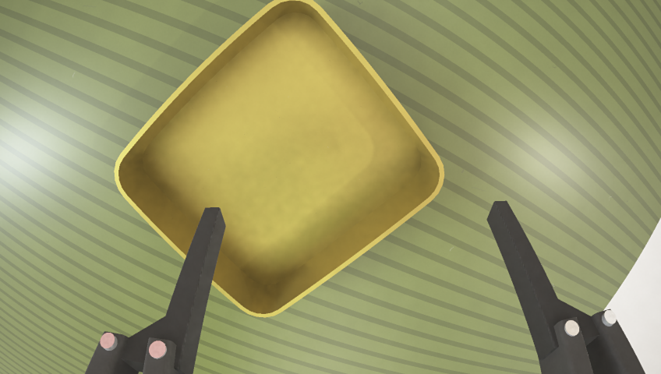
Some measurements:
Q: How far from the camera would you say point (x=332, y=148) is?
(A) 4.5 centimetres
(B) 8.4 centimetres
(C) 15.7 centimetres
(D) 2.4 centimetres
A: C
Q: Would you say point (x=408, y=256) lies more than 7 centimetres from where the camera is?
(A) Yes
(B) No
A: A
Q: Along the viewing direction, how far away is point (x=127, y=37)?
(A) 23.9 centimetres
(B) 13.5 centimetres
A: B
Q: How far does the camera sit from the tray at (x=281, y=158)?
(A) 87.2 centimetres
(B) 49.2 centimetres
(C) 15.7 centimetres
(D) 27.8 centimetres
A: C
Q: Distance, the tray at (x=281, y=158) to point (x=357, y=341)?
(A) 24.6 centimetres
(B) 48.6 centimetres
(C) 12.4 centimetres
A: C
Q: What depth would a depth sensor at the camera report for point (x=357, y=341)?
(A) 19.9 centimetres
(B) 40.0 centimetres
(C) 4.9 centimetres
(D) 9.9 centimetres
A: A
Q: How far from the camera would you say point (x=476, y=217) is?
(A) 17.6 centimetres
(B) 27.7 centimetres
(C) 68.1 centimetres
(D) 43.4 centimetres
A: A
Q: What's the distance between point (x=660, y=302) and point (x=476, y=217)?
(A) 62.1 centimetres
(B) 219.6 centimetres
(C) 413.1 centimetres
(D) 116.8 centimetres
A: B
